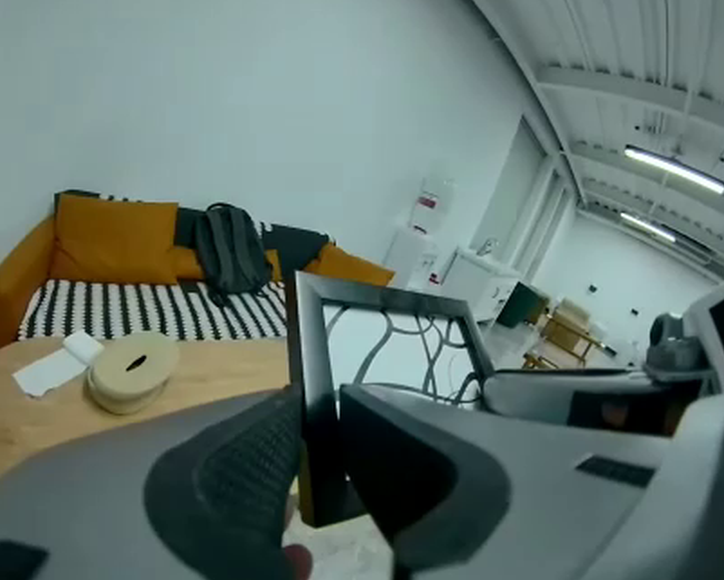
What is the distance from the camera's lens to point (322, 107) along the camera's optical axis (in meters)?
1.310

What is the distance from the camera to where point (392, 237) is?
219.7 cm

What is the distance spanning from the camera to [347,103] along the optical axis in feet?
4.562

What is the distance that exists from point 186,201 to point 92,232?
0.483 metres

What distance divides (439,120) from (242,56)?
1.549 meters

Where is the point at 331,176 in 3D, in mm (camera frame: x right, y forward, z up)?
(-178, 1579, 704)

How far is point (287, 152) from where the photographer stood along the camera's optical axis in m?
1.332

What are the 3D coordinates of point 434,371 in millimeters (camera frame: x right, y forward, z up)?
(42, 157, -47)

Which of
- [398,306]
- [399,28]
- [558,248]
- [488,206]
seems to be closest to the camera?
[398,306]

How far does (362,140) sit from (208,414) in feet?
5.901

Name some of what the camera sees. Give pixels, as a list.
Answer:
- oval table (44,412)

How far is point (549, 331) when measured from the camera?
4368 mm

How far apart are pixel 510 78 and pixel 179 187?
3185 millimetres

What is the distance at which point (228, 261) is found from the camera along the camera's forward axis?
44.83 inches

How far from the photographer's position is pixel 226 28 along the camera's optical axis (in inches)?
31.44

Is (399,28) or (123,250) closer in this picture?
(123,250)

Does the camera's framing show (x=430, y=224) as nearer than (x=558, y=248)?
Yes

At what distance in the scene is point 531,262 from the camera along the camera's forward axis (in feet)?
16.813
